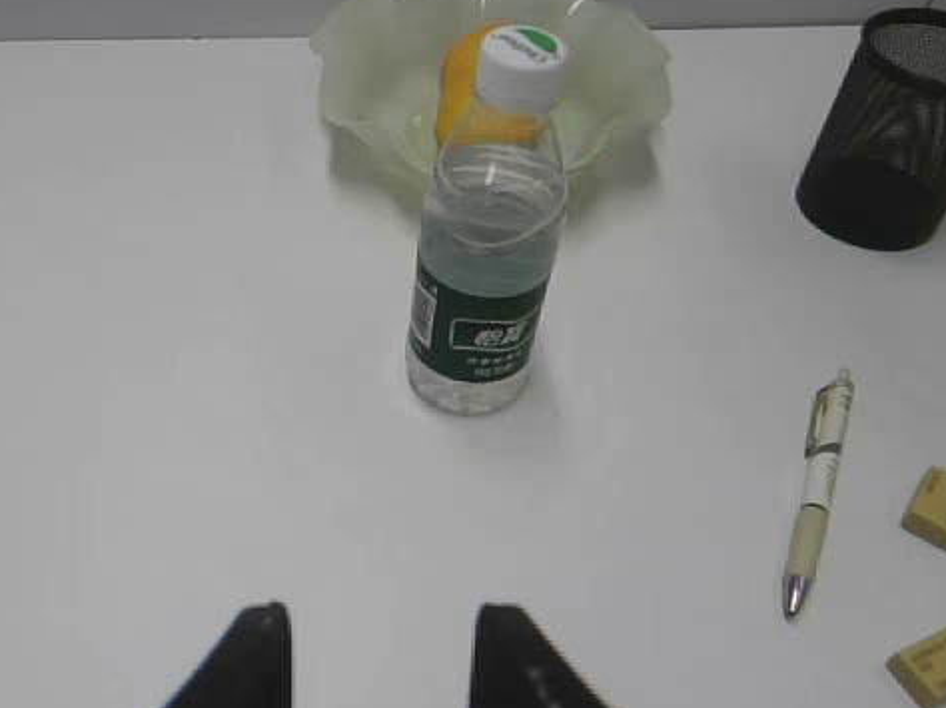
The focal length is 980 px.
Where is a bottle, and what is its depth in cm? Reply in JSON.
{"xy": [491, 218], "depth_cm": 37.2}
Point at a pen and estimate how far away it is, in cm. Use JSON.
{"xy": [833, 399], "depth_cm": 45.1}
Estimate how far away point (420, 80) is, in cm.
63.7
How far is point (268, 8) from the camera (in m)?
0.669
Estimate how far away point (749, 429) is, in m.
0.451
